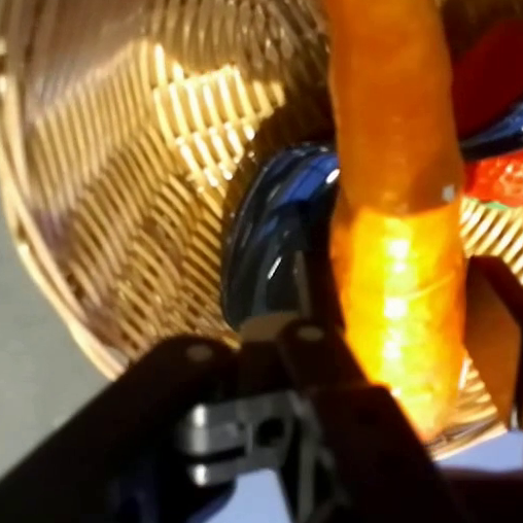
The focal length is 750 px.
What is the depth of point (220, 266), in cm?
21.9
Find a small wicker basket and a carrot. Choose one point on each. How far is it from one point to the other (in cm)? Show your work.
Small wicker basket: at (151, 41), depth: about 18.7 cm
Carrot: at (398, 257), depth: about 15.2 cm
Difference in the image plane: about 7.6 cm
Depth difference = 18.7 - 15.2 = 3.5 cm
Total distance = sqrt(difference in the image plane^2 + depth difference^2) = sqrt(7.6^2 + 3.5^2) = 8.4 cm
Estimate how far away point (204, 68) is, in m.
0.196
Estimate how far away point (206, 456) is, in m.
0.116
